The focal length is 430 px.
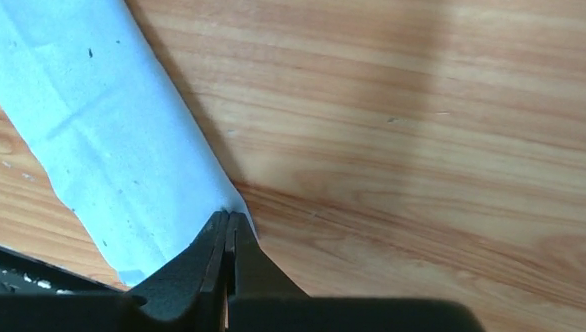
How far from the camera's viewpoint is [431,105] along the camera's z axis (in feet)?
0.413

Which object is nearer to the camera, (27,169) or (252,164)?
(252,164)

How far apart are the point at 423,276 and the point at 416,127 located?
0.052 m

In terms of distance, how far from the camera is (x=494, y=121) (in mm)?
124

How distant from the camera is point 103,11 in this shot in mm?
130

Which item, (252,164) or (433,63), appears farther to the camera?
(252,164)

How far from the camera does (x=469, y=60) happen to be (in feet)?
0.392

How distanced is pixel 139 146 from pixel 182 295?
8.4 cm

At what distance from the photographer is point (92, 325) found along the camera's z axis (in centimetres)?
3.1

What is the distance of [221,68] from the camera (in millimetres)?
134

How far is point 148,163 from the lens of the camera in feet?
0.490

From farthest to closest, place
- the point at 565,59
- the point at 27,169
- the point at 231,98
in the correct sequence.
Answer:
1. the point at 27,169
2. the point at 231,98
3. the point at 565,59

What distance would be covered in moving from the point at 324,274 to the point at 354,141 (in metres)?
0.051

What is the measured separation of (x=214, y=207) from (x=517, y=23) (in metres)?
0.104

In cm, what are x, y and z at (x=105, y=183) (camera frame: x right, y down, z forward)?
(-7.2, 0.7, 15.8)

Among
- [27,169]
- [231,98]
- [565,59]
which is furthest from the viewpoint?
[27,169]

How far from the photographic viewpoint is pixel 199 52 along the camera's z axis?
0.439 feet

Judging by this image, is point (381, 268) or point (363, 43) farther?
point (381, 268)

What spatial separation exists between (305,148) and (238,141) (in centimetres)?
2.3

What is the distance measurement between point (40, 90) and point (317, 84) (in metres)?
0.101

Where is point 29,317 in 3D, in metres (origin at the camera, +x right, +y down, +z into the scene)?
(-0.020, 0.012, 0.030)

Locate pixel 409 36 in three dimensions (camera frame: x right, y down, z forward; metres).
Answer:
(0.031, -0.035, 0.120)

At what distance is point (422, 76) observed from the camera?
0.124 metres
